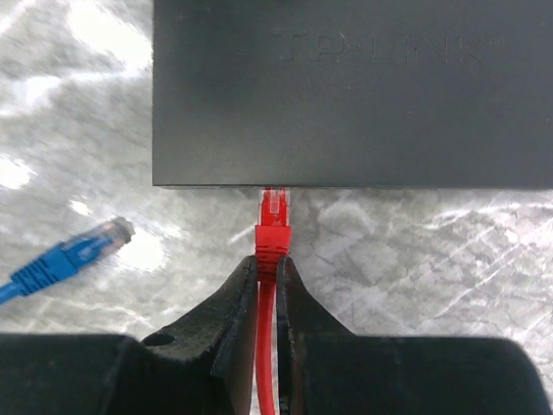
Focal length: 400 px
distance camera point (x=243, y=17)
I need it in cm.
about 14cm

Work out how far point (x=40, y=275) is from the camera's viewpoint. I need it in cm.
about 16cm

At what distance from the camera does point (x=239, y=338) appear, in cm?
about 7cm

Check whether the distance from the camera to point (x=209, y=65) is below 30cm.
yes

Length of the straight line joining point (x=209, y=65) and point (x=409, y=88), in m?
about 0.07m

